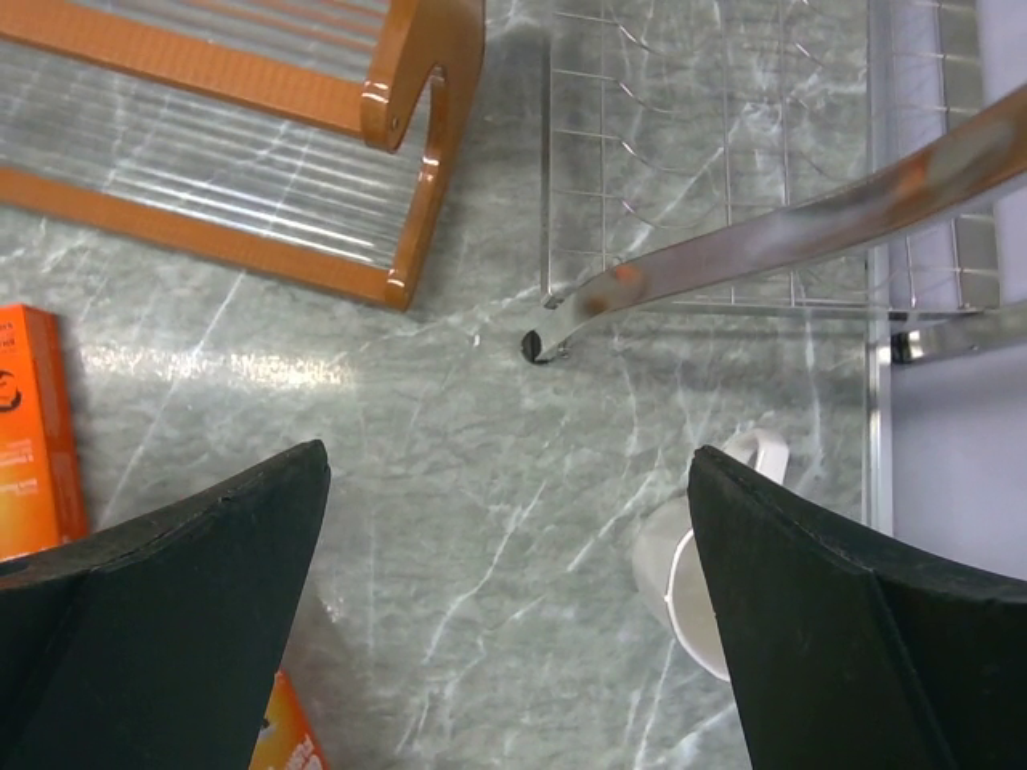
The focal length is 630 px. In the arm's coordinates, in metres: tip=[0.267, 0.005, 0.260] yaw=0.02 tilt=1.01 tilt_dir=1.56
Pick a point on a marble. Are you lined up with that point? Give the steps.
Marble: pixel (475, 632)
Spot straight below the gripper: (504, 462)
Offset right in the image ≈ -0.017 m
Offset up in the image ≈ -0.105 m
Image right, in the arm's axes = (cos(yaw), sin(yaw)) = (cos(0.02), sin(0.02)) = (1.000, 0.020)
Image up, in the arm's axes = (-sin(yaw), cos(yaw)) = (-0.020, 1.000)
Move = offset right × image right + offset up × image up = -0.017 × (1.000, 0.020) + (-0.105) × (-0.020, 1.000) = (-0.015, -0.105) m
New position = tip + move = (0.267, 0.005) + (-0.015, -0.105) = (0.252, -0.100) m
Distance to move = √((-0.015)² + (-0.105)²) = 0.106 m
Lined up (within 0.02 m)? 0.106 ≥ 0.02, so no
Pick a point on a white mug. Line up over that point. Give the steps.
White mug: pixel (665, 554)
Spot straight below the gripper: (504, 462)
Offset right in the image ≈ 0.077 m
Offset up in the image ≈ -0.045 m
Image right, in the arm's axes = (cos(yaw), sin(yaw)) = (cos(0.02), sin(0.02)) = (1.000, 0.020)
Image up, in the arm's axes = (-sin(yaw), cos(yaw)) = (-0.020, 1.000)
Move = offset right × image right + offset up × image up = 0.077 × (1.000, 0.020) + (-0.045) × (-0.020, 1.000) = (0.078, -0.043) m
New position = tip + move = (0.267, 0.005) + (0.078, -0.043) = (0.345, -0.038) m
Distance to move = √(0.078² + (-0.043)²) = 0.089 m
Lined up already (within 0.02 m)? 0.089 ≥ 0.02, so no
